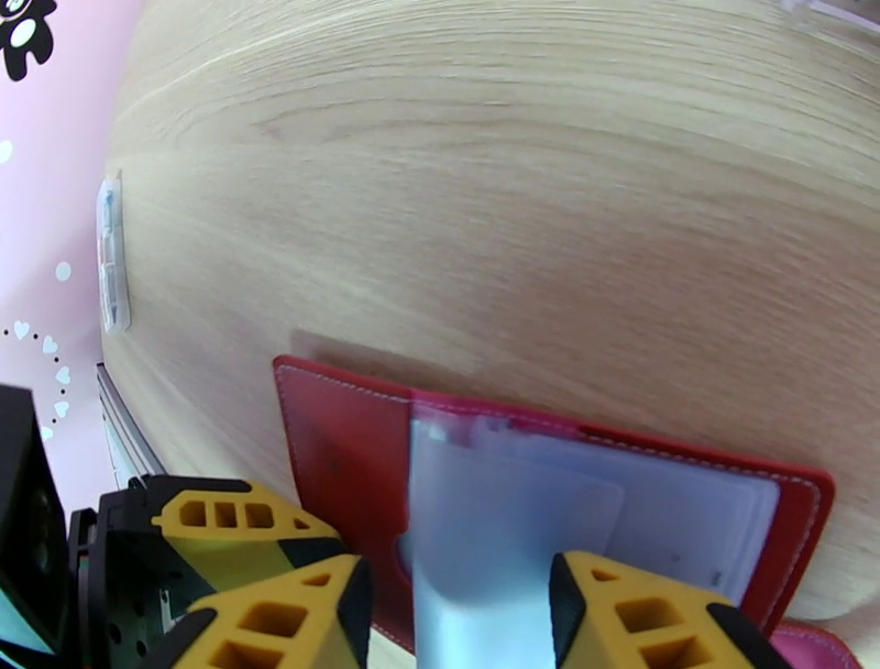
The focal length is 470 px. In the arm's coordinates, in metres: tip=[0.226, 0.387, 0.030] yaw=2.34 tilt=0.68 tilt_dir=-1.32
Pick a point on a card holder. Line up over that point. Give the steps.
Card holder: at (347, 421)
Going straight down, the gripper lands at: (492, 551)
Error right in the picture ≈ -0.050 m
Error up in the picture ≈ 0.022 m
Picture right, in the arm's axes = (cos(yaw), sin(yaw)) = (cos(2.34), sin(2.34)) = (-0.696, 0.718)
Picture up, in the arm's axes = (-sin(yaw), cos(yaw)) = (-0.718, -0.696)
Move = error right × picture right + error up × picture up = -0.050 × (-0.696, 0.718) + 0.022 × (-0.718, -0.696) = (0.019, -0.051) m
New position = tip + move = (0.226, 0.387) + (0.019, -0.051) = (0.245, 0.336) m
Length of the move = √(0.019² + (-0.051)²) = 0.054 m
Lined up before the move (within 0.02 m)? 0.054 ≥ 0.02, so no
